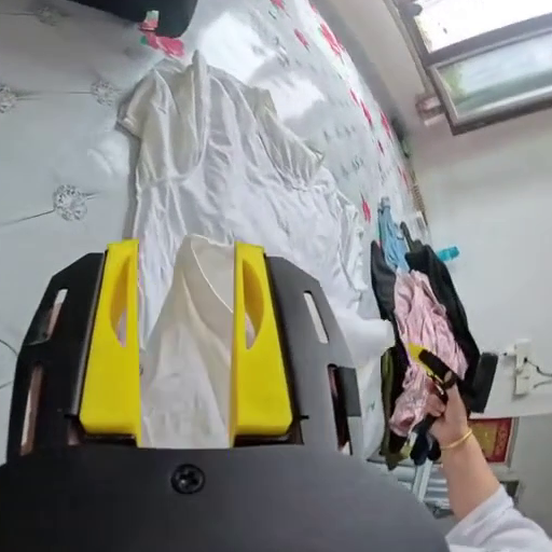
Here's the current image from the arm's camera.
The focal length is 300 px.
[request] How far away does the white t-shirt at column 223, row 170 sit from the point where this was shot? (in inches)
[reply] 15.7 inches
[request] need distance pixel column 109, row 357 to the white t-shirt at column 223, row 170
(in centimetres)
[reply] 37.2 centimetres
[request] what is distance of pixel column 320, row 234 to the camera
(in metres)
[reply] 0.604 metres
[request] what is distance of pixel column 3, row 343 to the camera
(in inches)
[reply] 6.3 inches
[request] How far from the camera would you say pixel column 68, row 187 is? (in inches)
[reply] 8.5 inches
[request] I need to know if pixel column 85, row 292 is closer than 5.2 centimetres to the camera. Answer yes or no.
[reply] no
